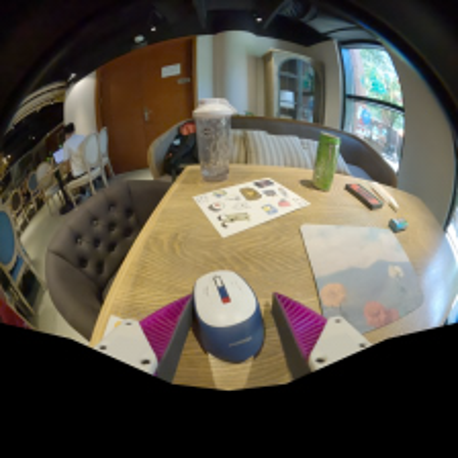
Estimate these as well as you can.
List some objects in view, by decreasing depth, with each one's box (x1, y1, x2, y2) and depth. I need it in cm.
- striped cushion: [229, 129, 247, 164], 124.7 cm
- striped cushion: [245, 131, 309, 168], 111.7 cm
- black backpack: [164, 123, 198, 182], 110.3 cm
- white sticker sheet: [194, 178, 309, 237], 36.4 cm
- green can: [313, 133, 339, 190], 36.0 cm
- clear plastic tumbler: [192, 98, 237, 182], 33.9 cm

